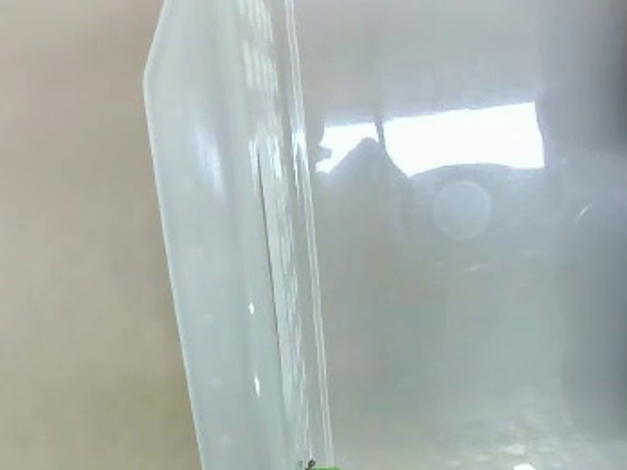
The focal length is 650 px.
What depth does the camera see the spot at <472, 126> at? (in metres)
0.182 meters.
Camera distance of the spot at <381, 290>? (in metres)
0.193 meters.
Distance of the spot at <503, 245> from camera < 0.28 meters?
Yep.
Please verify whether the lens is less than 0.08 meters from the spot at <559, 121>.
Nope.
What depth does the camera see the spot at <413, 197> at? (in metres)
0.187 meters.
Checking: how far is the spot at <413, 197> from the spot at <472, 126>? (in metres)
0.027 meters.
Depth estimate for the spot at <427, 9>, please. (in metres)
0.176 meters.
